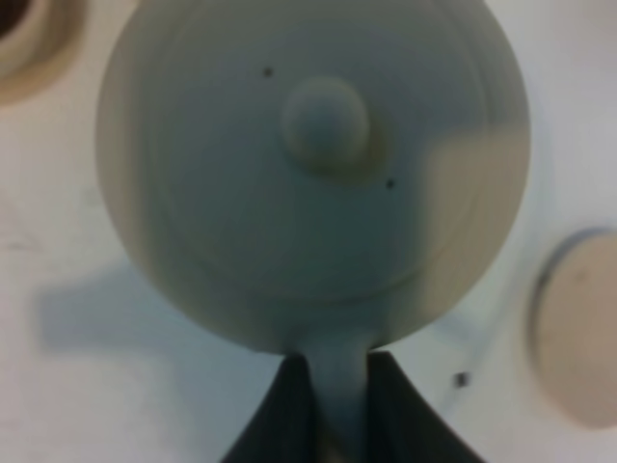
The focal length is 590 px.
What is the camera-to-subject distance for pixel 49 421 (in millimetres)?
207

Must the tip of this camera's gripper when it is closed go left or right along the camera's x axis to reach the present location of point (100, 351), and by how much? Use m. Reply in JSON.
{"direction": "left", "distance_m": 0.078}

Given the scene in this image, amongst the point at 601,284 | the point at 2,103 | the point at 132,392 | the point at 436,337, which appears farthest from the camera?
the point at 601,284

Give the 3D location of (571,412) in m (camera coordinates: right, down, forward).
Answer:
(0.140, 0.096, 0.318)

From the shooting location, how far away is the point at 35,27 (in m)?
0.181

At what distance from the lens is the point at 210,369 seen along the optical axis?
23.1cm

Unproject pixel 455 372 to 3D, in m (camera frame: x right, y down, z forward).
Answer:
(0.070, 0.068, 0.286)

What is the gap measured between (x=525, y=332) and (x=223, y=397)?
0.533 feet

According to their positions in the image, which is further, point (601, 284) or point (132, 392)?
point (601, 284)

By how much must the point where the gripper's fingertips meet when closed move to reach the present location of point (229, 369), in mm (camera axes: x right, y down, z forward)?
(-35, 25, 114)

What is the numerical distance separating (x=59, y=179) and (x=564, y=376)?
25.7 cm

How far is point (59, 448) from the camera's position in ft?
0.687

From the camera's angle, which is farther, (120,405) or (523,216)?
(523,216)

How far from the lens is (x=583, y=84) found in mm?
320

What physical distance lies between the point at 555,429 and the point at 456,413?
7.1 cm

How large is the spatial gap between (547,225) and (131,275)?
0.693 ft

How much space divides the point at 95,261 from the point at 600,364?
25.9 cm

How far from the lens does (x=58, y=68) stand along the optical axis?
0.200 m

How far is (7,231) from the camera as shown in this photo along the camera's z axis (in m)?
0.198

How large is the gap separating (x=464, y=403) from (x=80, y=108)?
0.710 feet

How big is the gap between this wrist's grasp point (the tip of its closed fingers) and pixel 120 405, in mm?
126

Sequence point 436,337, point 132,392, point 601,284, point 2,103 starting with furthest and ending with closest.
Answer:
1. point 601,284
2. point 436,337
3. point 132,392
4. point 2,103

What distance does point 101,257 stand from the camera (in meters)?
0.211

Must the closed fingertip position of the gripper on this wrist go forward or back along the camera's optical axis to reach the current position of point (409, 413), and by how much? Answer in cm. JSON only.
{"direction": "back", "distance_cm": 3.0}

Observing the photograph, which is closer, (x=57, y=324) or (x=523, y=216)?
(x=57, y=324)

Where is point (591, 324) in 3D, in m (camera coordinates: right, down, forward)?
(0.146, 0.048, 0.309)

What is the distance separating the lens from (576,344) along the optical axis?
0.306 metres
